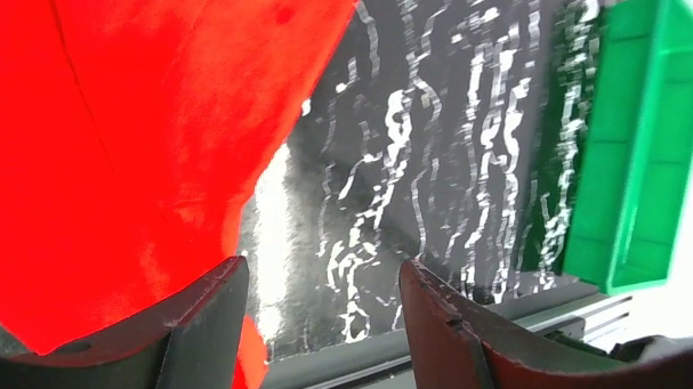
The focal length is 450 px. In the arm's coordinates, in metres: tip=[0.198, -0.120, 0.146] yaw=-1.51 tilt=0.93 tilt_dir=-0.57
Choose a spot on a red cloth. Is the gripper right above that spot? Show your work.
Red cloth: at (146, 65)
Spot straight below the gripper: (183, 216)
Offset right in the image ~ -0.017 m
Offset up in the image ~ 0.078 m
Image right, in the arm's axes = (cos(yaw), sin(yaw)) = (cos(-1.51), sin(-1.51)) = (0.061, -0.998)
Image up, in the arm's axes = (-sin(yaw), cos(yaw)) = (0.998, 0.061)
Move = offset right * image right + offset up * image up = -0.017 * (0.061, -0.998) + 0.078 * (0.998, 0.061) = (0.077, 0.022) m
New position = tip + move = (0.198, -0.120) + (0.077, 0.022) = (0.275, -0.098) m
Distance to move = sqrt(0.077**2 + 0.022**2) = 0.080 m
Lined up (within 0.02 m)? 0.080 >= 0.02, so no
